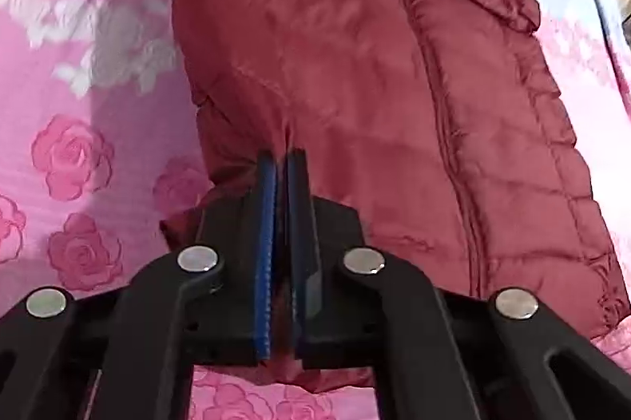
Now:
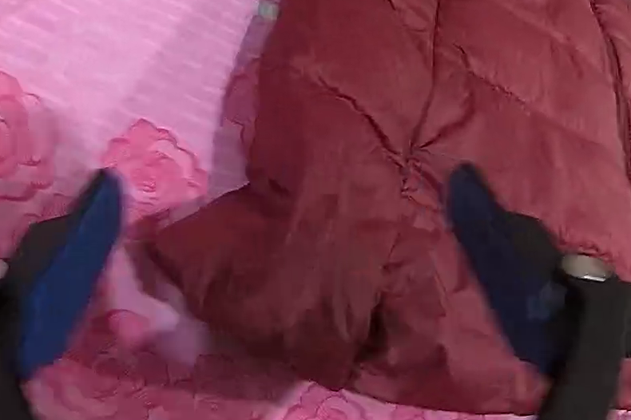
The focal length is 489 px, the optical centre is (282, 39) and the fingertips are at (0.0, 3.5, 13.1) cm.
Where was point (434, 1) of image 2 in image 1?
[232, 36]
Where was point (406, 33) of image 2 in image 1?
[203, 71]
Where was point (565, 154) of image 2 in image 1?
[367, 160]
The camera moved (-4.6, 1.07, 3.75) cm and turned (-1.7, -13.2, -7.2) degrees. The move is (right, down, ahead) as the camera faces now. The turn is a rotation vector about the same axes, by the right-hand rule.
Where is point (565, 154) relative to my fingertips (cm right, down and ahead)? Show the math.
Same point in image 1: (367, 160)
Lens distortion: too large to triangulate
Depth by eye ≈ 22.1 cm
Right of the camera ≈ 14.9 cm
Down from the camera ≈ 6.0 cm
From the fingertips = (right, down, depth) - fingertips = (14.9, 6.0, 22.1) - (0.0, 3.5, 13.1) = (14.9, 2.5, 9.0) cm
If I closed now, would that point be between the fingertips? no
